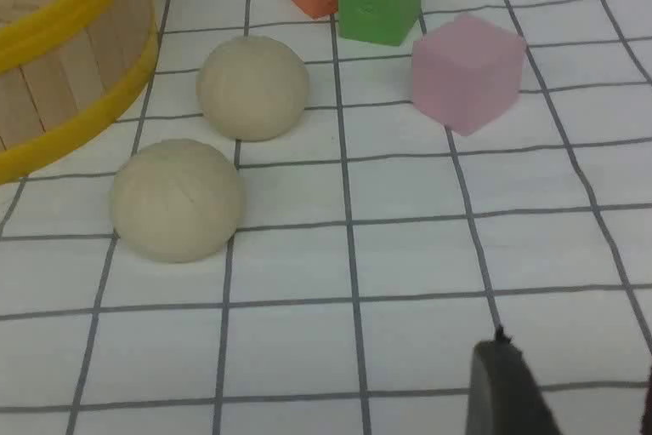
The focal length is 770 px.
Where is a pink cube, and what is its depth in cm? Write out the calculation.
Pixel: (468, 71)
Opposite edges: (412, 52), (519, 97)
Span in the image = √((519 - 412)² + (97 - 52)²) = 116 px
Real span ≈ 5.2 cm
Distance from the camera = focal length · real span / span in the image = 770 · 5.2 / 116 = 34.5 cm
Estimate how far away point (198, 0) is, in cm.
44.3
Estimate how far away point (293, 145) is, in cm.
33.4
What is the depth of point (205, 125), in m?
0.355
